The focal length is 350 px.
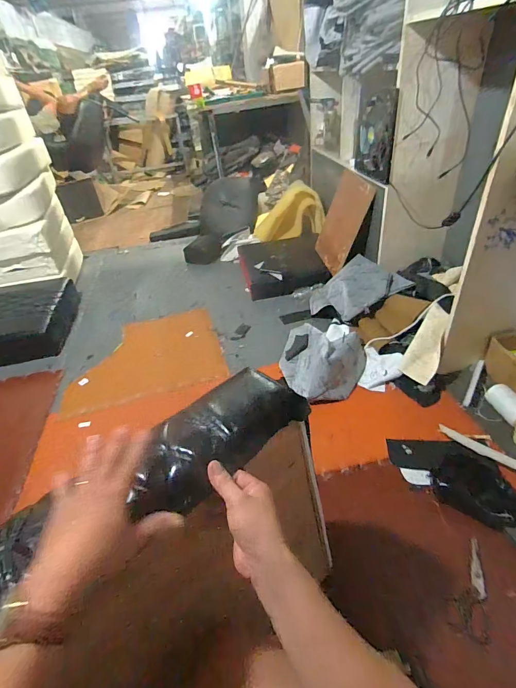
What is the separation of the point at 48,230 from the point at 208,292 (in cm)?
86.2

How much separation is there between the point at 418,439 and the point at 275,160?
216.5 cm

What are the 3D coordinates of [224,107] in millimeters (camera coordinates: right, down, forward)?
(-206, -1462, 2183)

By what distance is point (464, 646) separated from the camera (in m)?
0.725

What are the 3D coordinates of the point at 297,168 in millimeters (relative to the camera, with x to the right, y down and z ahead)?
(258, -1152, 2308)

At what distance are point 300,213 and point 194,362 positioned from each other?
115.4 cm

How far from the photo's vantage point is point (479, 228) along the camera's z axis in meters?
0.935

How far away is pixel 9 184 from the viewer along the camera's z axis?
172.0 centimetres

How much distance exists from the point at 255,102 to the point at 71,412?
2045 millimetres

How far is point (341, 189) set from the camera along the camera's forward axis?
1631mm

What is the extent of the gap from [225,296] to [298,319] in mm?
417

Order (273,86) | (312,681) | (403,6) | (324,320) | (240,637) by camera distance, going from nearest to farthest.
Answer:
1. (312,681)
2. (240,637)
3. (403,6)
4. (324,320)
5. (273,86)

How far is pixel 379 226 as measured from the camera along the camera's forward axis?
58.69 inches

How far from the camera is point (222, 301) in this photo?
179.4cm

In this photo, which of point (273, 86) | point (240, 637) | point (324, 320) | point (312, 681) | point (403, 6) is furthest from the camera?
point (273, 86)

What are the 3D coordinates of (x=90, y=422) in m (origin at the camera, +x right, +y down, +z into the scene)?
(-0.579, 0.272, 1.222)

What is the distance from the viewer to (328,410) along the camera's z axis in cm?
117.7

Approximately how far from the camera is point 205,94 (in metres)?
2.162

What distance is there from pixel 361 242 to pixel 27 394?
1553 mm

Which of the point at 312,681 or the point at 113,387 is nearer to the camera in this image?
the point at 312,681

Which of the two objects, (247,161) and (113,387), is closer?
(113,387)

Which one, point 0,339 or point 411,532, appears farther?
point 0,339

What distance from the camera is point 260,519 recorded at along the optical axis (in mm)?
407
